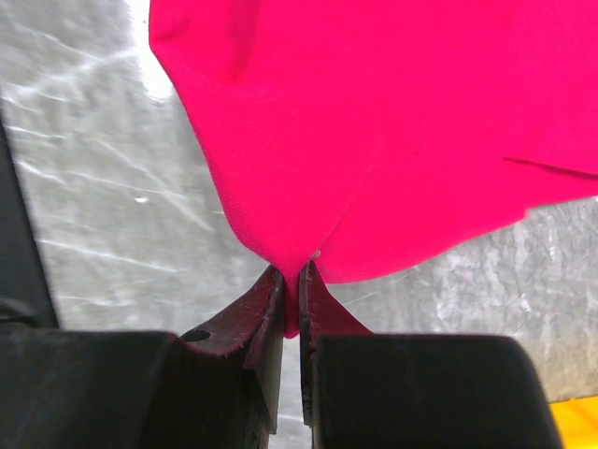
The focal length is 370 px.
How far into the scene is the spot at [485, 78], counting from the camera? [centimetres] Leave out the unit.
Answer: 24
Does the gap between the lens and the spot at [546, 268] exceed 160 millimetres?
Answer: yes
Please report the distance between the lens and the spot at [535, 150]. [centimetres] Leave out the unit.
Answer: 25
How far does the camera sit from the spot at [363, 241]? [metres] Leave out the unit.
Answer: 0.24
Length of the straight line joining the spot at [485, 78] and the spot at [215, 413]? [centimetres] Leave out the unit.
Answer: 26
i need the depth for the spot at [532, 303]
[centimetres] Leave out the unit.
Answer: 30
